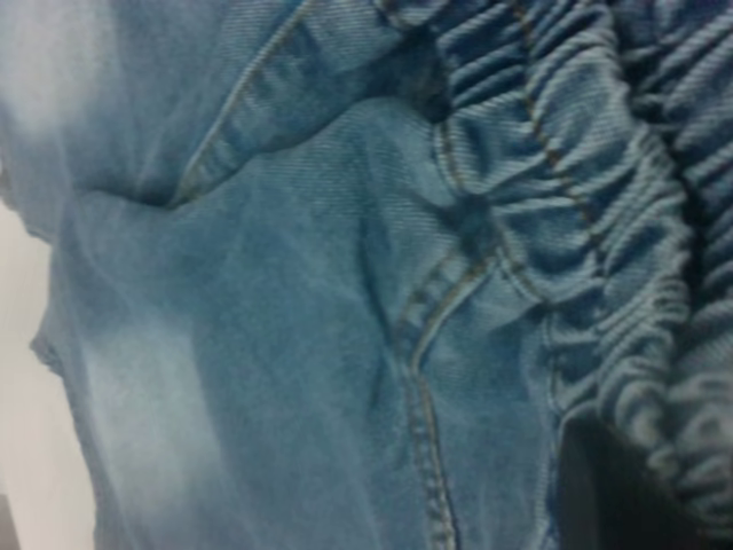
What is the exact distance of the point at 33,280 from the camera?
562 mm

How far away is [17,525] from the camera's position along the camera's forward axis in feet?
2.825

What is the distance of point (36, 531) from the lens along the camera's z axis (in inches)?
30.59

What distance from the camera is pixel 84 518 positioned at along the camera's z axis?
59.7cm

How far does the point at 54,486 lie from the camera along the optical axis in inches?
25.93
